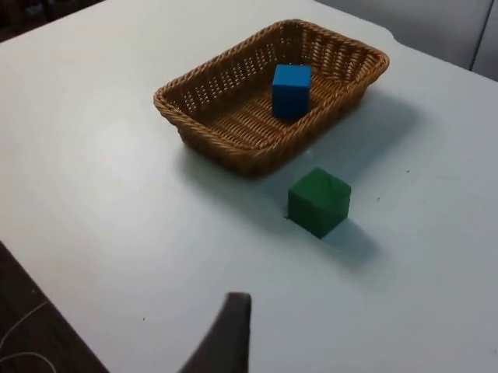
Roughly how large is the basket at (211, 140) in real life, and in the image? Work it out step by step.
True size: about 29.5 cm
Edge pixels: (188, 145), (361, 42)
Apparent size = sqrt((361 - 188)^2 + (145 - 42)^2) = 201 px
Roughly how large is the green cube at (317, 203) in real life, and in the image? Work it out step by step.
True size: about 6.7 cm
Edge pixels: (302, 227), (334, 177)
Apparent size = sqrt((334 - 302)^2 + (227 - 177)^2) = 59 px
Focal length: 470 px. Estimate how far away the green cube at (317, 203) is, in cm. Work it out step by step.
Depth = focal length * true size / apparent size = 470 * 6.7 / 59 = 53.4 cm
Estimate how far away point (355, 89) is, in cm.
61.7
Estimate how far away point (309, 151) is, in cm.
63.2
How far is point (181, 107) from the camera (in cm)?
64.9
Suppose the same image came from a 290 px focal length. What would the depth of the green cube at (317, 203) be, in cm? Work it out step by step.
Depth = focal length * true size / apparent size = 290 * 6.7 / 59 = 32.9 cm
